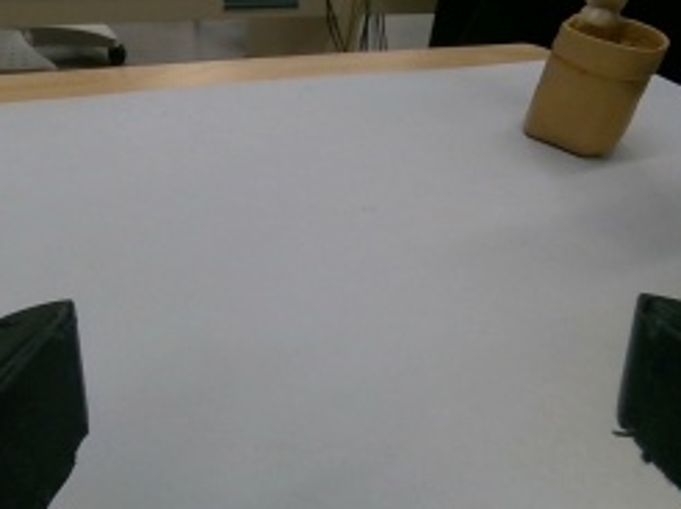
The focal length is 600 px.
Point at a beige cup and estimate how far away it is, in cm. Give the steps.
Position in the image: (593, 87)
Opposite edges: (550, 61), (634, 103)
Span in the image = sqrt((634 - 550)**2 + (103 - 61)**2) = 94 px
Actual span ~ 6.1 cm
Depth = focal length * actual span / span in the image = 600 * 6.1 / 94 = 38.9 cm
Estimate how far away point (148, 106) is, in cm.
39.4
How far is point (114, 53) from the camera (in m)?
1.912
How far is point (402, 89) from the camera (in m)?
0.473
